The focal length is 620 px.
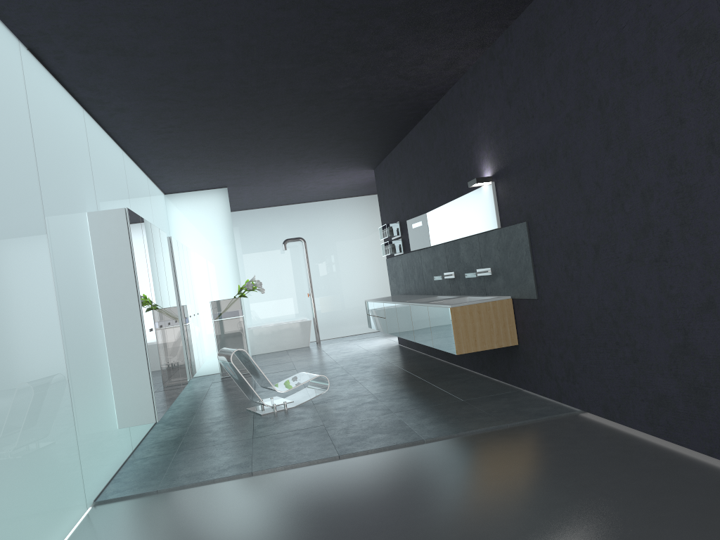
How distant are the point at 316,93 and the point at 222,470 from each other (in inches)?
175

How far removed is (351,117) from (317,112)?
25.8 inches

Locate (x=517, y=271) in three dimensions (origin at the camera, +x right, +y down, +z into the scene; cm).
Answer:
(171, -13, 676)

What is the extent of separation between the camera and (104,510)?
196 inches

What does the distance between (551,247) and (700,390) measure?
213cm

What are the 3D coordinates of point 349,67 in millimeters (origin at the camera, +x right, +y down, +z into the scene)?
(-110, -2327, 6701)

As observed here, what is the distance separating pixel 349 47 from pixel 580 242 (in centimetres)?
291

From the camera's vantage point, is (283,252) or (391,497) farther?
(283,252)

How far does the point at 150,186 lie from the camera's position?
10.9 meters

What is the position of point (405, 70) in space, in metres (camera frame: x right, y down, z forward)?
(0.52, -2.42, 7.08)

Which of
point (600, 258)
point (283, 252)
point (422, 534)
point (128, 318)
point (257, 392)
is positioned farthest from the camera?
point (283, 252)

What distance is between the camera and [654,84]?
420cm

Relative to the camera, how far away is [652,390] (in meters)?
4.70

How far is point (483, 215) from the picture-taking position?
7464 mm

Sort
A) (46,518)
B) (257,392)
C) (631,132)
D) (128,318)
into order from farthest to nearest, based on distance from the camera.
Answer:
(257,392)
(128,318)
(631,132)
(46,518)

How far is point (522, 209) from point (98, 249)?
4352 mm

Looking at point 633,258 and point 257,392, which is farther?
point 257,392

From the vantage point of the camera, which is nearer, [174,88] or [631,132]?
[631,132]

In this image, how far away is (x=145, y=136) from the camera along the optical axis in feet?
27.0

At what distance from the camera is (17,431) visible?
152 inches

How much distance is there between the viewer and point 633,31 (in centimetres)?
434

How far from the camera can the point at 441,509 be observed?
13.1 feet

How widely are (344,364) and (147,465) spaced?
5.65 metres
